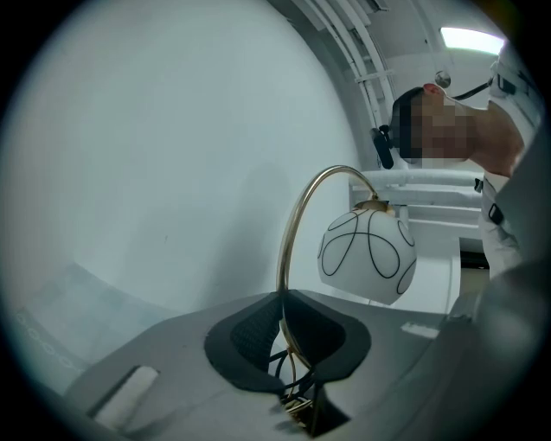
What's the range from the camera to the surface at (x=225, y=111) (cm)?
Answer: 32.3 centimeters
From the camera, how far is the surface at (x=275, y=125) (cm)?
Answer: 47.0 centimeters
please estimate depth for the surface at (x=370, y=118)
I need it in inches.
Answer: 41.4 inches
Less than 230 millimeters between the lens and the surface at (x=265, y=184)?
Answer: No
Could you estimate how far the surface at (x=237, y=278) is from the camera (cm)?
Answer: 39.7 centimeters
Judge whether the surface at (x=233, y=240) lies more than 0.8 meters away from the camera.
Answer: No
